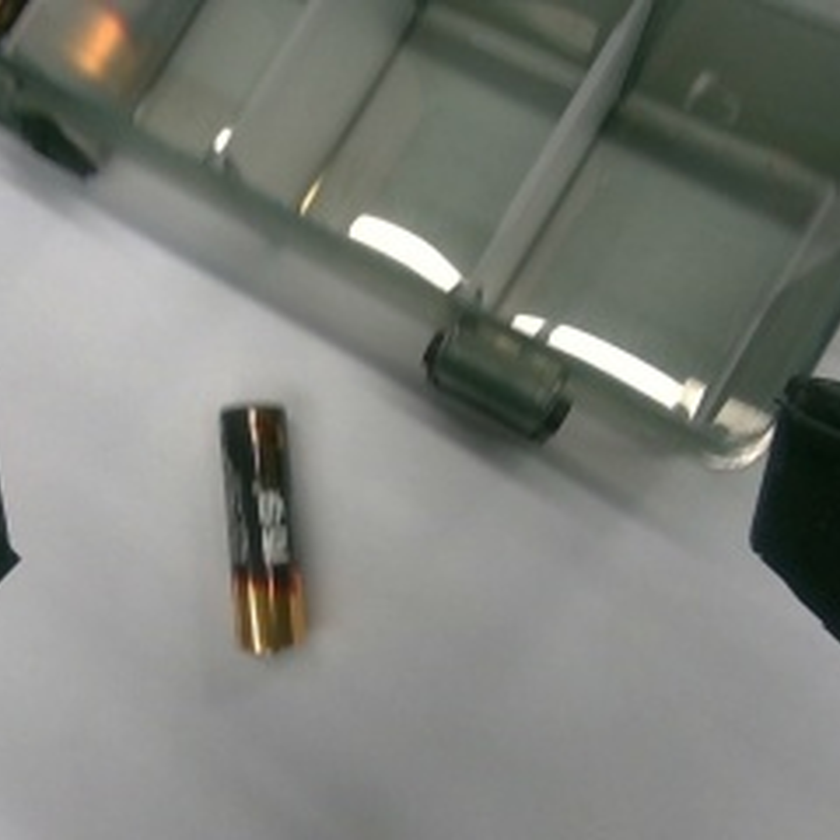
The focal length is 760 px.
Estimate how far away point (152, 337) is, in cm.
17.2
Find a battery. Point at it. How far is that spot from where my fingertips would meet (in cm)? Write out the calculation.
Where the fingertips would meet: at (380, 478), depth ≈ 11.2 cm
Battery: at (253, 425), depth ≈ 15.3 cm
Forward = object depth − fingertip depth = 15.3 − 11.2 = 4.1 cm
Right of the fingertips ≈ -2.2 cm
Down from the fingertips ≈ -0.8 cm
Distance = √(forward² + right² + down²) = √(4.1² + (-2.2)² + (-0.8)²) = 4.7 cm
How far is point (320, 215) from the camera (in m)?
0.168
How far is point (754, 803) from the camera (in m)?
0.141
